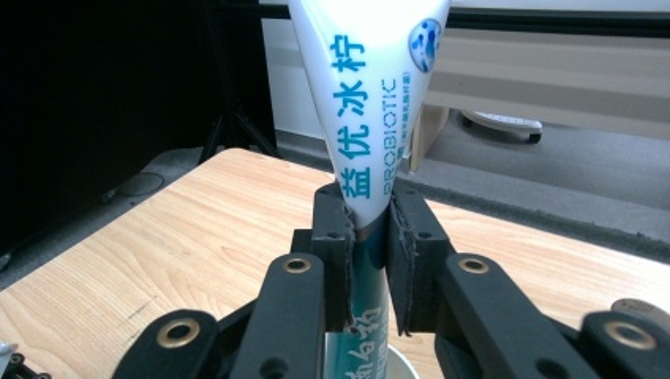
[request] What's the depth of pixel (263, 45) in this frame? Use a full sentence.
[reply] In camera coordinates, pixel (263, 45) has a depth of 1.42 m.
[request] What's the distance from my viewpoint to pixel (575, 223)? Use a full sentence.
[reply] Pixel (575, 223) has a depth from the camera of 1.25 m.
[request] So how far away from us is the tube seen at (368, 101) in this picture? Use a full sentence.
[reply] Along the camera's viewing axis, the tube seen at (368, 101) is 0.08 m out.
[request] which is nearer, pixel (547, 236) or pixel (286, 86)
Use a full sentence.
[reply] Looking at pixel (547, 236) and pixel (286, 86), what sits nearer the lens is pixel (547, 236).
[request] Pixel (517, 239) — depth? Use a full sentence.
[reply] The distance between the lens and pixel (517, 239) is 0.37 m.
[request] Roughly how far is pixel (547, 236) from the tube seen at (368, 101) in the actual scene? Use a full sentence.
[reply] The distance separating pixel (547, 236) and the tube seen at (368, 101) is roughly 0.38 m.
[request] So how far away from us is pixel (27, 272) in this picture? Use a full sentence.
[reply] Looking through the camera, pixel (27, 272) is about 1.27 m away.
